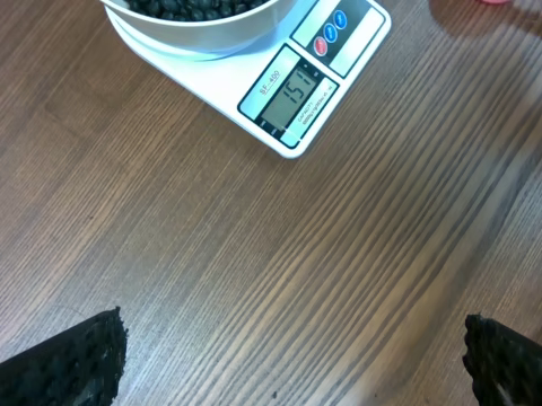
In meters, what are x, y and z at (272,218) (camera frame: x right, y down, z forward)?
(0.002, 0.012, 0.297)

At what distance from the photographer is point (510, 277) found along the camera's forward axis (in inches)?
11.38

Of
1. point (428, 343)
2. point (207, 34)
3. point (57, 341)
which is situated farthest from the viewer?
point (428, 343)

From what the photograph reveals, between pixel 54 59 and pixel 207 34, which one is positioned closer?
pixel 207 34

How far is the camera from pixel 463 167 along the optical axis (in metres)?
0.30

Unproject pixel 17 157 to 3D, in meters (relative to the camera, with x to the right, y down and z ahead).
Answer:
(-0.198, -0.036, 0.305)

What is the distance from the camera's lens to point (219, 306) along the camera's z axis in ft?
0.96

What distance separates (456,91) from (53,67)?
1.104ft

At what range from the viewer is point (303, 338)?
0.944 ft

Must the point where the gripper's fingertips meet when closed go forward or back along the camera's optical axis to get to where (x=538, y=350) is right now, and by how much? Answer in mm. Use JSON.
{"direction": "back", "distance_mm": 25}

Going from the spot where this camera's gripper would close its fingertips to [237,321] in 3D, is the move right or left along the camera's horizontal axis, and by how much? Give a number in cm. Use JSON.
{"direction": "left", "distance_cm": 3.3}

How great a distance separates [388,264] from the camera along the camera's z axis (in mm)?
292

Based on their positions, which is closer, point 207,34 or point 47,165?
point 207,34

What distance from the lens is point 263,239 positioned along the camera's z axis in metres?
0.29

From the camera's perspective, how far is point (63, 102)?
12.14 inches

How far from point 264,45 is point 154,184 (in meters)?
0.14

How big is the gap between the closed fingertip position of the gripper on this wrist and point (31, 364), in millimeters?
57

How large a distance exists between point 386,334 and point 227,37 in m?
0.24

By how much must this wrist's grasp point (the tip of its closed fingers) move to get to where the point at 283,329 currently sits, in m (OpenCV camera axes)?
(0.003, 0.066, 0.194)

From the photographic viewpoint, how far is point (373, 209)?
0.30 metres

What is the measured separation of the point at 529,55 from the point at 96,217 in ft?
1.29

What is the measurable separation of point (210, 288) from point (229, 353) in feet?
0.17

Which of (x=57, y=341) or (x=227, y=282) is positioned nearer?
(x=57, y=341)

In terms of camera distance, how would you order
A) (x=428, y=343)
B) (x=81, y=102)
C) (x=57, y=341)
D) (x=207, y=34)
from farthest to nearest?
(x=81, y=102) → (x=428, y=343) → (x=207, y=34) → (x=57, y=341)

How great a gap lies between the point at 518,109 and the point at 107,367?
353mm

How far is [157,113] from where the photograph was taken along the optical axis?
1.004 ft

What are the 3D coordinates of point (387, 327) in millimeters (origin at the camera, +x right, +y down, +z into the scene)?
(94, 101, 287)
